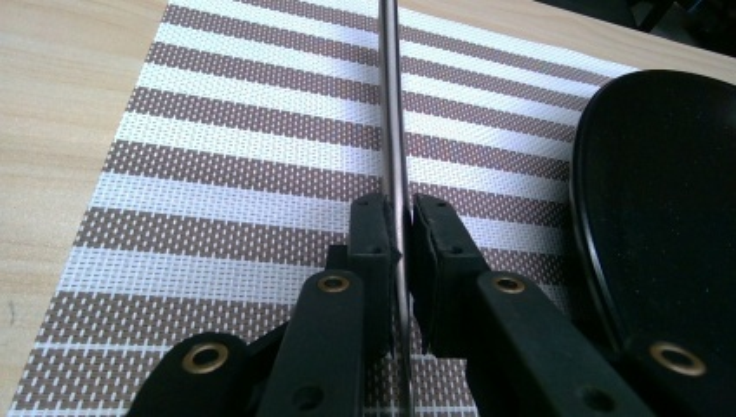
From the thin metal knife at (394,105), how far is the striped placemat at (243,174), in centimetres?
5.0 centimetres
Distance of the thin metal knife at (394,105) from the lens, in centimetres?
11.2 centimetres
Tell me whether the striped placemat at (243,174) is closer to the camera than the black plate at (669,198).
Yes
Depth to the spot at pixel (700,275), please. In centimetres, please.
13.4 centimetres
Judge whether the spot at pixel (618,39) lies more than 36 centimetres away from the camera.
No
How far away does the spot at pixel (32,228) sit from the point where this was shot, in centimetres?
9.2 centimetres
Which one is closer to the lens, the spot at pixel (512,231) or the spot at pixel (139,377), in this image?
The spot at pixel (139,377)
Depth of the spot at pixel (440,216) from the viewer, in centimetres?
9.1 centimetres
